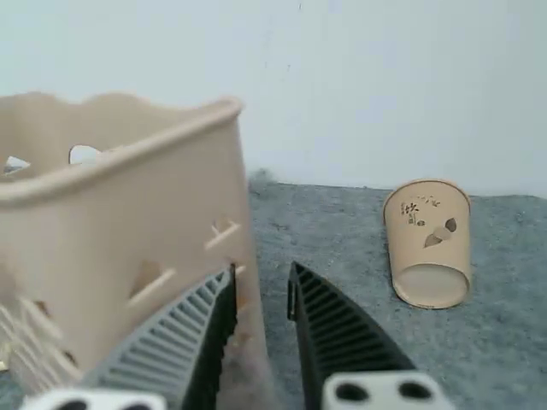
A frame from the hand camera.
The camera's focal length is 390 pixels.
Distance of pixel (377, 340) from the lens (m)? 0.088
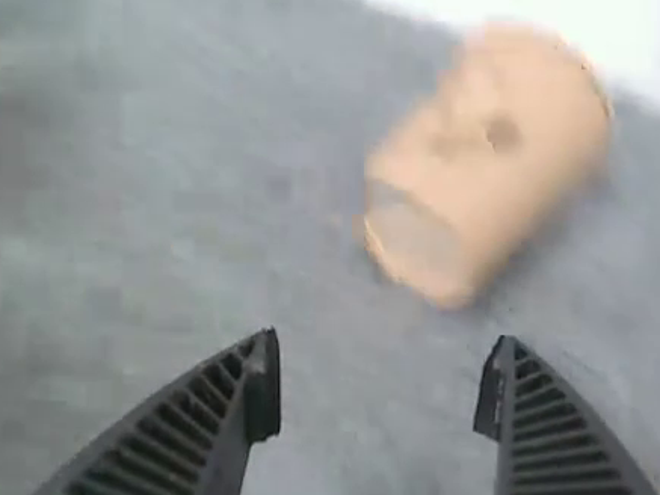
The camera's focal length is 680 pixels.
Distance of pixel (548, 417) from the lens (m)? 0.103
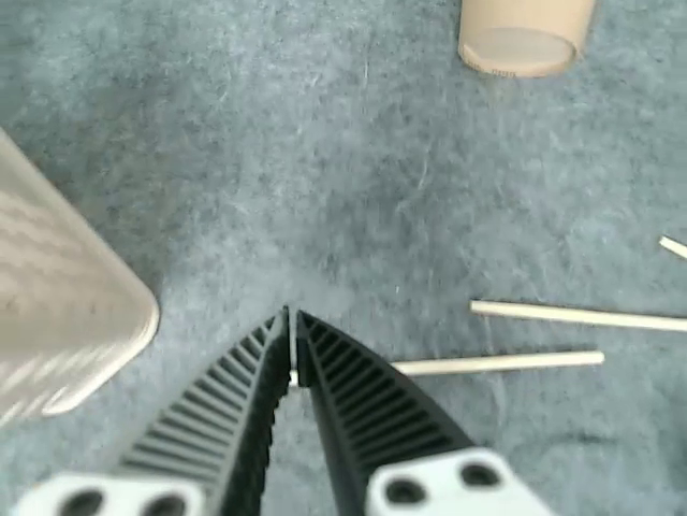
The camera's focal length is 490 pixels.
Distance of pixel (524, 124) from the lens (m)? 0.267
